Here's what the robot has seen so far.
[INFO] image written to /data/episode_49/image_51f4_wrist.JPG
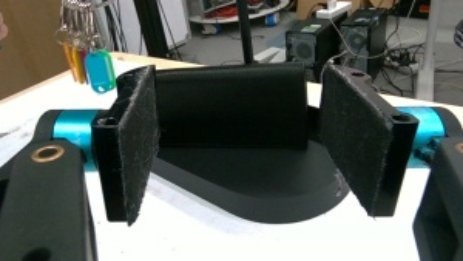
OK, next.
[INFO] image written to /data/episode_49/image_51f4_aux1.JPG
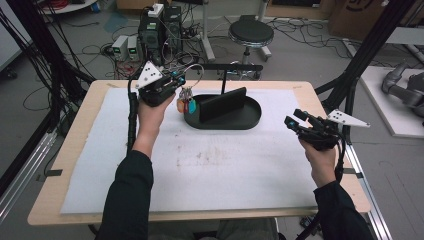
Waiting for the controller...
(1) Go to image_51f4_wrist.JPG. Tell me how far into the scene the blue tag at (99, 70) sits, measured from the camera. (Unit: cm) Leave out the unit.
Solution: 38
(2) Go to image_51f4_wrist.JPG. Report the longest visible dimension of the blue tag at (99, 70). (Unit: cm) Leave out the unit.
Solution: 5
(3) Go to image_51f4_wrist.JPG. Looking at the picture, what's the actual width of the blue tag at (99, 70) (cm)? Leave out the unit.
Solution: 3
